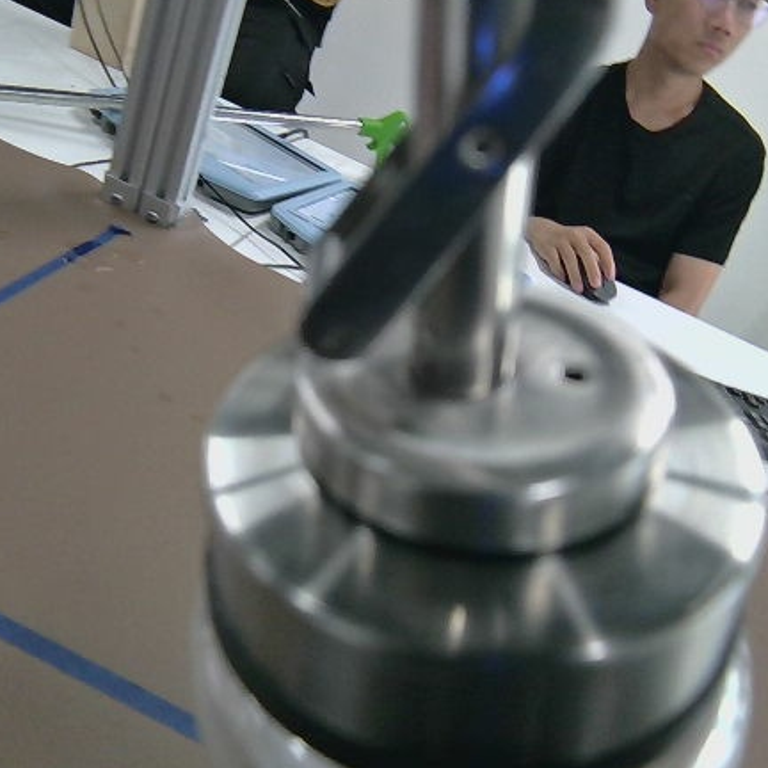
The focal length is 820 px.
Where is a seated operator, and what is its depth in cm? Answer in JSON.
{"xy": [669, 180], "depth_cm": 142.6}
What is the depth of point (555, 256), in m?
1.226
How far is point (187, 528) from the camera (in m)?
0.417
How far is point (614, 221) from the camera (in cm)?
146.7
